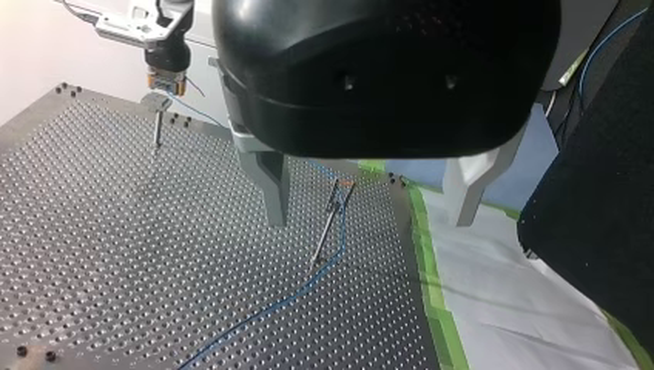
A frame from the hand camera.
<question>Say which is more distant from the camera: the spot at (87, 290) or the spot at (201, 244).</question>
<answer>spot at (201, 244)</answer>
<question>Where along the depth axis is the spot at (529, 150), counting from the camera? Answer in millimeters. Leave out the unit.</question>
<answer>1425</answer>
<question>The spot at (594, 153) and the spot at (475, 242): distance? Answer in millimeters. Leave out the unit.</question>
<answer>306</answer>
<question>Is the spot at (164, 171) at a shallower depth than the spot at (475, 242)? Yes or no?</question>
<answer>yes</answer>
